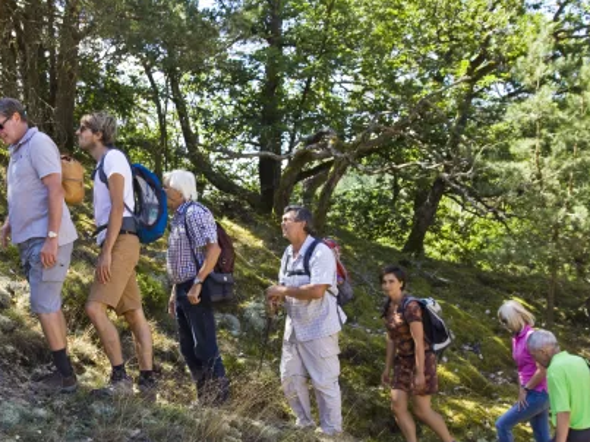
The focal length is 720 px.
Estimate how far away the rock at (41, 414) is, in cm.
448.0
